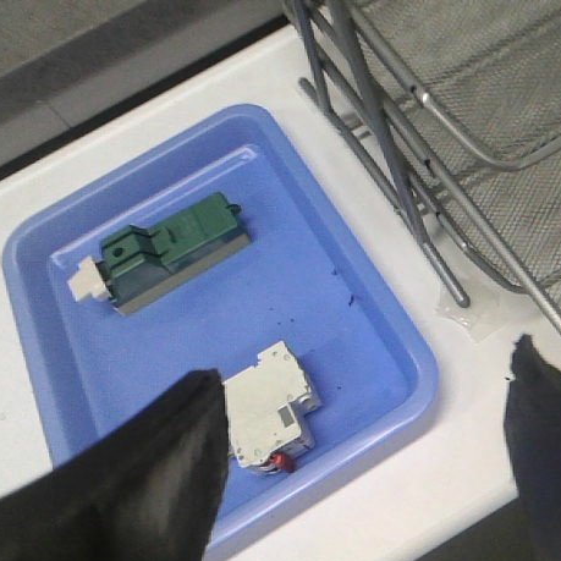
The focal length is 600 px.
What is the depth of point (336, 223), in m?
0.458
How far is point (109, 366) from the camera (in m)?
0.472
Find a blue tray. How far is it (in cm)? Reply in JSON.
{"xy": [306, 287], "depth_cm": 46.9}
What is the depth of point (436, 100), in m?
0.293
